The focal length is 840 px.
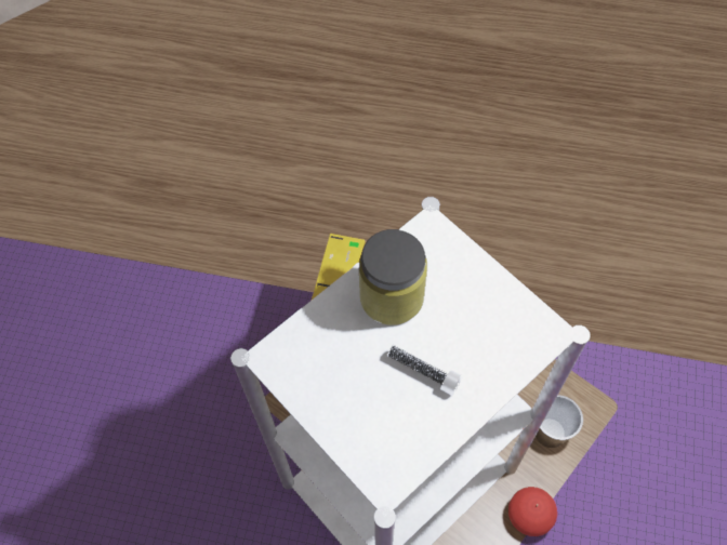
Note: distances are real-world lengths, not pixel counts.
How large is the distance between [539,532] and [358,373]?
1.951ft

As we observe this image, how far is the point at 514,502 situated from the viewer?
1372 millimetres

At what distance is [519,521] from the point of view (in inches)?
53.43

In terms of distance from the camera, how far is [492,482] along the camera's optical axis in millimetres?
1440

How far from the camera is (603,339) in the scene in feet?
8.213

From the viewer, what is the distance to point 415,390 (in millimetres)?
925

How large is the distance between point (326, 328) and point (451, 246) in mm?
184

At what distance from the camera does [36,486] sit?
145.4 cm

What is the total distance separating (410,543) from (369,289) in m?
0.661

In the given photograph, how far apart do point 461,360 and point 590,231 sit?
73.08 inches

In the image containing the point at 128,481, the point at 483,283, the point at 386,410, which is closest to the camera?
the point at 386,410

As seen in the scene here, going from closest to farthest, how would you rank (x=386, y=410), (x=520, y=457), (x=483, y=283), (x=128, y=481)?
(x=386, y=410) → (x=483, y=283) → (x=520, y=457) → (x=128, y=481)

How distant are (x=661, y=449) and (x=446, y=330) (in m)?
0.708

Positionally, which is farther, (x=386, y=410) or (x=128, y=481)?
(x=128, y=481)

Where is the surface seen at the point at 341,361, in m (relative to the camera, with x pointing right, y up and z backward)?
(-0.025, -0.101, -0.942)

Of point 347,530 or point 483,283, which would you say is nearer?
point 483,283

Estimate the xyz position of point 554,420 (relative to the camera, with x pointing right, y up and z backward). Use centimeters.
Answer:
(33.9, -26.2, -149.2)

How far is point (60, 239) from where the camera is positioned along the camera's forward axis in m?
2.699

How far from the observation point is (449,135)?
2.869 meters

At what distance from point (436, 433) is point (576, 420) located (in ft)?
1.976

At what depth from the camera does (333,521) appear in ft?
4.633

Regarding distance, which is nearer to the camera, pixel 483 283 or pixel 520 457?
pixel 483 283

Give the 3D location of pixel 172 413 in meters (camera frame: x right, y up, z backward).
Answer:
(-0.348, -0.257, -1.514)
